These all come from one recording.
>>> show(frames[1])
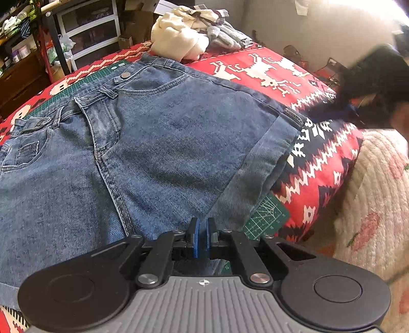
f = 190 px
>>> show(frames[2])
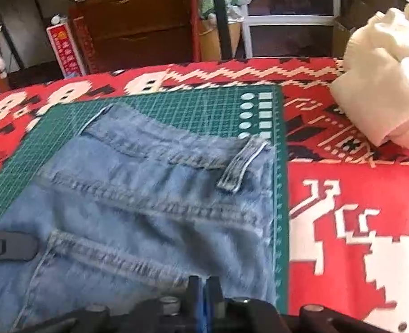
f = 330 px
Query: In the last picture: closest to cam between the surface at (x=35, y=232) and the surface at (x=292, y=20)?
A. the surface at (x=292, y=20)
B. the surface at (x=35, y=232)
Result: B
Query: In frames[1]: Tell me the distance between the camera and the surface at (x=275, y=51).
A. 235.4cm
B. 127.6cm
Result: B
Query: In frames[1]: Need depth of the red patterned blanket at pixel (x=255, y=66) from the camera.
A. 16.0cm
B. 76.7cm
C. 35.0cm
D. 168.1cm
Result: C
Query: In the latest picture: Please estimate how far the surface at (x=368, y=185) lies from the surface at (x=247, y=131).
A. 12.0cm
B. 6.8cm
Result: A
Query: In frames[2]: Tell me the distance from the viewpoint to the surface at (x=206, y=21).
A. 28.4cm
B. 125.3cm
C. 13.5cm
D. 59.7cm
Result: B
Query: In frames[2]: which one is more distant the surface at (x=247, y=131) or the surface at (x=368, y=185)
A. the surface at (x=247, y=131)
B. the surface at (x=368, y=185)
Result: A
